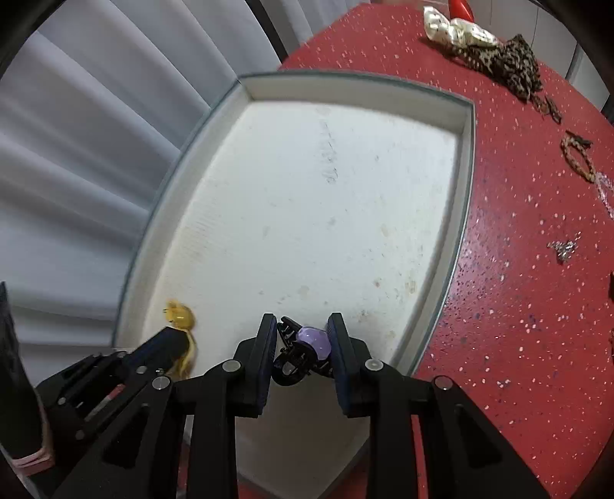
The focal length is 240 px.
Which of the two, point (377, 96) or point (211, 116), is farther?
point (211, 116)

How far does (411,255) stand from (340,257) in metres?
0.043

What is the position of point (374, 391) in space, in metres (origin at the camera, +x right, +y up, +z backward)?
(0.024, -0.043, -0.067)

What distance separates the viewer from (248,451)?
0.429 feet

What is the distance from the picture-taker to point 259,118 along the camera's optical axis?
0.619 feet

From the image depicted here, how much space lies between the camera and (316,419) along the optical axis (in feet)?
0.411

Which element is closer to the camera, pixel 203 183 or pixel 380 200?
pixel 380 200

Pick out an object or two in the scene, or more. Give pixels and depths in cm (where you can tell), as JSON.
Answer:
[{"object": "red table", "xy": [518, 307]}, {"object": "yellow hair tie", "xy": [179, 317]}, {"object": "black hair clip", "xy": [294, 361], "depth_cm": 10.2}, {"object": "braided bracelet", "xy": [578, 157]}]

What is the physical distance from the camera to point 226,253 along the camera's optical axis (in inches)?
6.54

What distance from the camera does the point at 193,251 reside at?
178 millimetres

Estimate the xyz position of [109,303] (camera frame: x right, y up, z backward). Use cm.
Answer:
(-32.8, -7.1, -30.4)

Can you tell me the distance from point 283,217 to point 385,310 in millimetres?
89

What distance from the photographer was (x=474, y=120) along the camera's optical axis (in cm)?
9.9

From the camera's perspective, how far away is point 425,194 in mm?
132

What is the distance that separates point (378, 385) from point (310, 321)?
76 millimetres

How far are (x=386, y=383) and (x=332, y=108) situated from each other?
0.195 metres

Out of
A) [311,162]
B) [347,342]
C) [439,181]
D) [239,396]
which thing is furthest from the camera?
[311,162]

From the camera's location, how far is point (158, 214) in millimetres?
171
